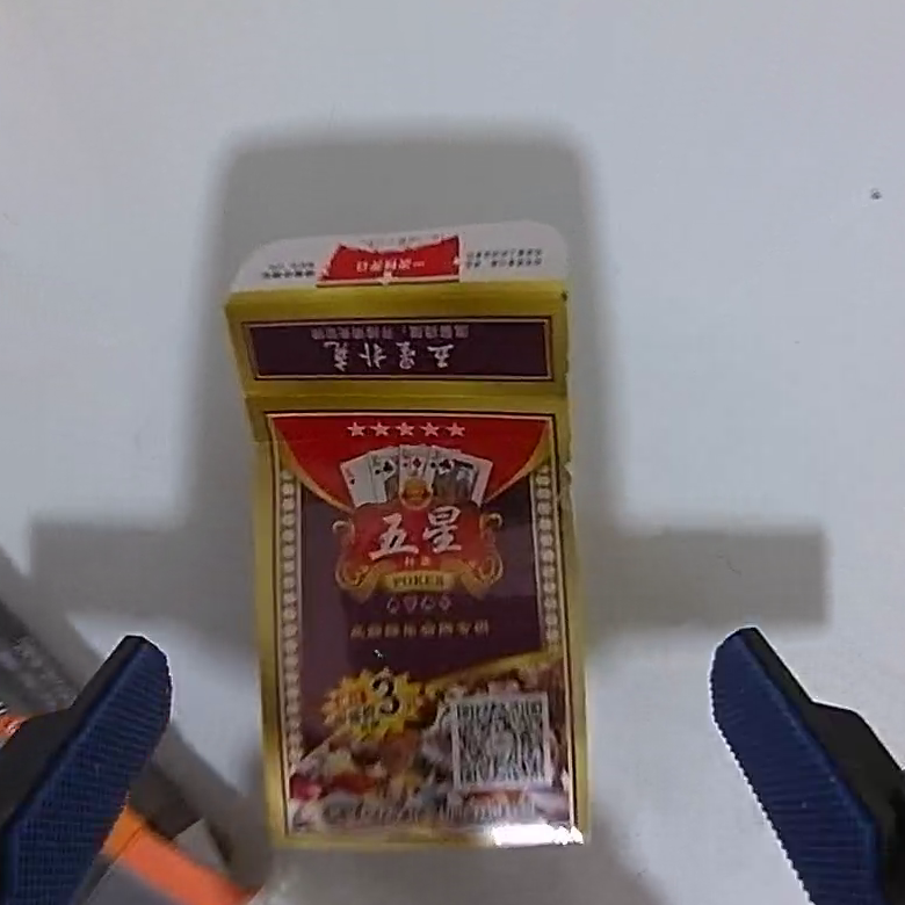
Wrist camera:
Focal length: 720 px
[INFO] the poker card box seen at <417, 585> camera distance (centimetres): 12
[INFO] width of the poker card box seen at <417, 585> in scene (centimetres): 6
